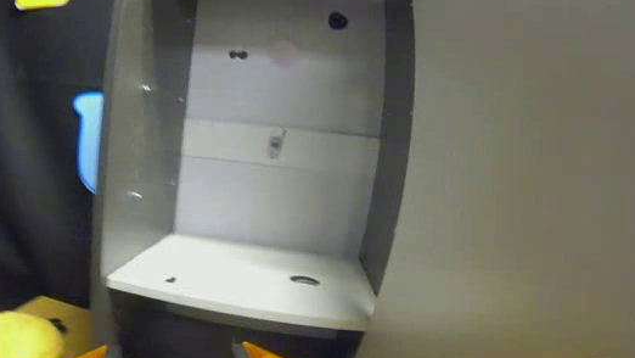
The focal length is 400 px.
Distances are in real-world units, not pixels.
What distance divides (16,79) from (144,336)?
0.76 metres

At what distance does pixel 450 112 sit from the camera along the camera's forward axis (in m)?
0.33

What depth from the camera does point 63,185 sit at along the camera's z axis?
735 mm

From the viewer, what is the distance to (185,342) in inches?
22.59

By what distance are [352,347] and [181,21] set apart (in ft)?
2.01

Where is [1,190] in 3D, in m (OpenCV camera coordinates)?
(-0.740, 0.035, 0.700)

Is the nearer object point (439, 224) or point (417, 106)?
point (439, 224)

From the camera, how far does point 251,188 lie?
0.65 m

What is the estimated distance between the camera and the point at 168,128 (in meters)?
0.56

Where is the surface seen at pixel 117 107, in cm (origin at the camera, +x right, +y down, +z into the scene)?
(-22.3, -9.5, 39.2)

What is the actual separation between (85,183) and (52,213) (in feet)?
0.41

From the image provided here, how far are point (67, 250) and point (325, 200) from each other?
59.9 cm

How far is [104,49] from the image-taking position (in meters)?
0.73

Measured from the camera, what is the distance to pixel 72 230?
0.74 m

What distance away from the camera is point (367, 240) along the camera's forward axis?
633 mm

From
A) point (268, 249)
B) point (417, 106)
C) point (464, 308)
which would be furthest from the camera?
point (268, 249)

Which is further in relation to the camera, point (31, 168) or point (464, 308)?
point (31, 168)
